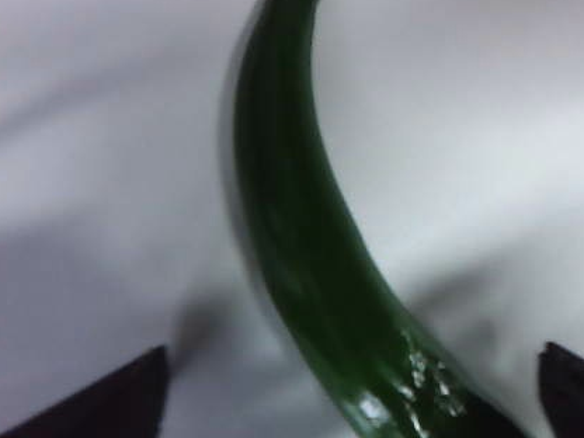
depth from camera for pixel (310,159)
127 mm
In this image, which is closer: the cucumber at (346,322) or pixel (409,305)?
the cucumber at (346,322)
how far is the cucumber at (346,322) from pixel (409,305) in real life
32 mm
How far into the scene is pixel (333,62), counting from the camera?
150 mm
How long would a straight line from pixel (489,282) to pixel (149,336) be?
80 mm
